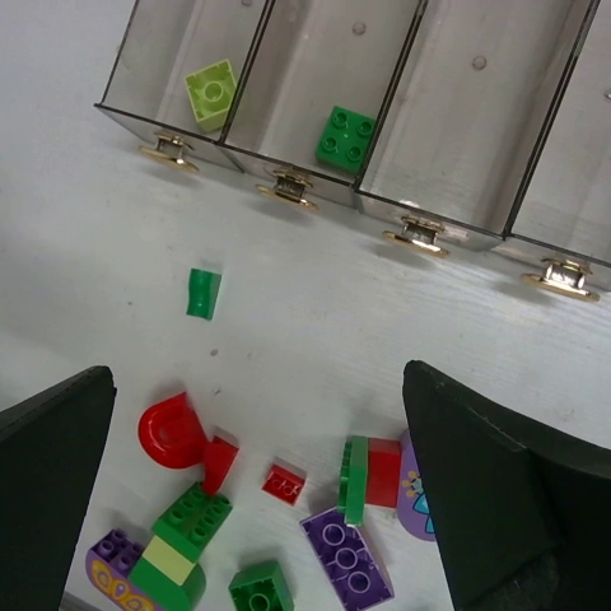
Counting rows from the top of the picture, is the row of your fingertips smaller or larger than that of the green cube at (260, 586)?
Smaller.
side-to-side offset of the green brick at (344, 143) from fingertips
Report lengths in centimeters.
Right 4.8 centimeters.
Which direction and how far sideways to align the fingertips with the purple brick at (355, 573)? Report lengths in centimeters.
Right 5.4 centimeters.
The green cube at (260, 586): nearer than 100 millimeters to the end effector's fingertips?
No.
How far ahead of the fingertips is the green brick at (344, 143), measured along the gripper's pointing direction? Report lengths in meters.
0.190 meters.
